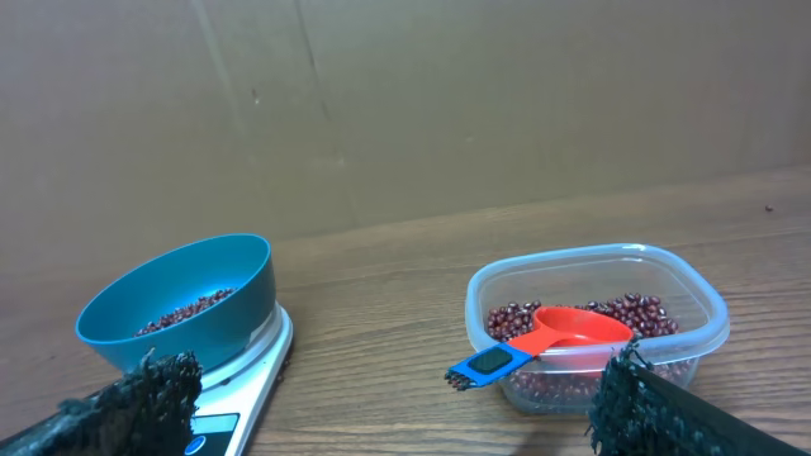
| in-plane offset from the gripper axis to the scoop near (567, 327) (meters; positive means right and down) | [+0.113, +0.109] |
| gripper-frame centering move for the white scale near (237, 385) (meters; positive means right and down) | [-0.141, +0.197] |
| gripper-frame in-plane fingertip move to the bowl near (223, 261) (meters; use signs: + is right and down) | [-0.196, +0.149] |
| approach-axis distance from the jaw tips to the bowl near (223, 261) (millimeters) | 316 |
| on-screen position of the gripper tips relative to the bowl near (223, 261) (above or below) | below |
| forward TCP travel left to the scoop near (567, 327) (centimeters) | 15.7 |
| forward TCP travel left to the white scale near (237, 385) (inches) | 7.4 |
